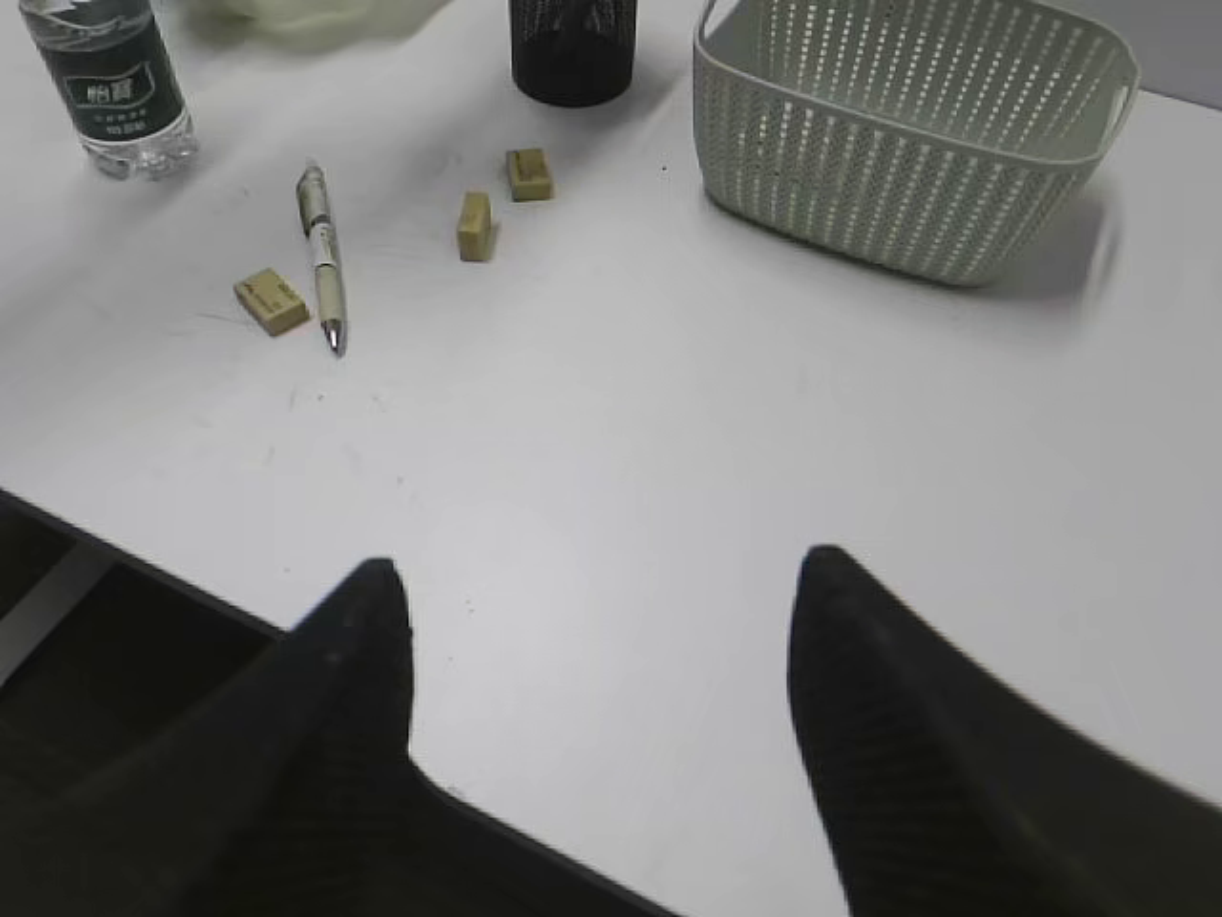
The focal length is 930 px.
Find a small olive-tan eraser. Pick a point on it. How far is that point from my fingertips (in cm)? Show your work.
Where the fingertips would meet: pixel (606, 619), depth ≈ 12.1 cm
Small olive-tan eraser: pixel (478, 205), depth ≈ 48.6 cm
Ahead = object depth − fingertip depth = 48.6 − 12.1 = 36.5 cm
Right of the fingertips ≈ -7.0 cm
Down from the fingertips ≈ -13.8 cm
Total distance = √(ahead² + right² + down²) = √(36.5² + (-7.0)² + (-13.8)²) = 39.6 cm
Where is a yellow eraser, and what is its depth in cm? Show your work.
Pixel: (264, 295)
Edge pixels: (251, 277), (293, 327)
Span in the image = √((293 − 251)² + (327 − 277)²) = 65 px
True span ≈ 3.4 cm
Depth = focal length × true span / span in the image = 930 × 3.4 / 65 = 48.6 cm
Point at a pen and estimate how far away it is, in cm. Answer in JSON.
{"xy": [312, 190], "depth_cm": 51.1}
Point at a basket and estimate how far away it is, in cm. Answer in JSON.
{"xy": [905, 134], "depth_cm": 42.2}
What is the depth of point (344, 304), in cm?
46.4
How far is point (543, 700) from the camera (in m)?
0.34
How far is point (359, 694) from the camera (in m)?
0.10
